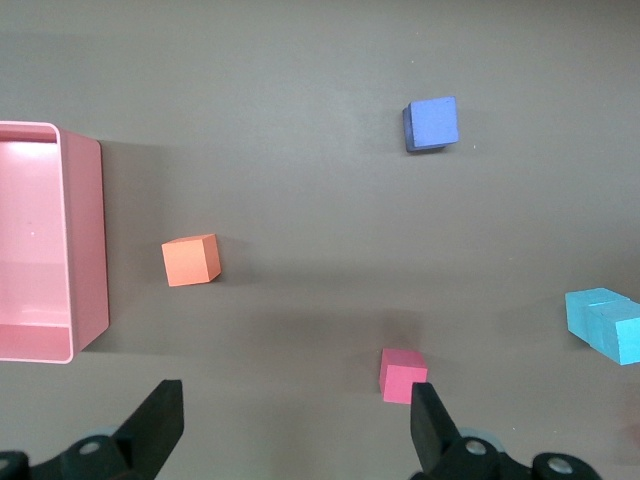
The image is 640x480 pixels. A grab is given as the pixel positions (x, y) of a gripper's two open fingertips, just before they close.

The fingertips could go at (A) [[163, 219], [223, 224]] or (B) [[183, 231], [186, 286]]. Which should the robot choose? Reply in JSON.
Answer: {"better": "B", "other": "misses"}

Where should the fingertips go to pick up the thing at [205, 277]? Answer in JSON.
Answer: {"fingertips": [[186, 232], [195, 286]]}

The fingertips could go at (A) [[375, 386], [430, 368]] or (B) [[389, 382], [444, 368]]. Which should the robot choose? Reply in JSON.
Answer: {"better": "A", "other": "finger_hits_object"}

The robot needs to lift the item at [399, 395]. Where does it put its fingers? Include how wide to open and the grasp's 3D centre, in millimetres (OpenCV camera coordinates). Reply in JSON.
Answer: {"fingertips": [[373, 383], [429, 366]], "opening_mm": 90, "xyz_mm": [120, 200, 591]}

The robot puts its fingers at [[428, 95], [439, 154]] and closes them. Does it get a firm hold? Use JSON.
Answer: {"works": true}

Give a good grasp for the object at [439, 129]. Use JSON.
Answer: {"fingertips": [[424, 93], [428, 157]]}

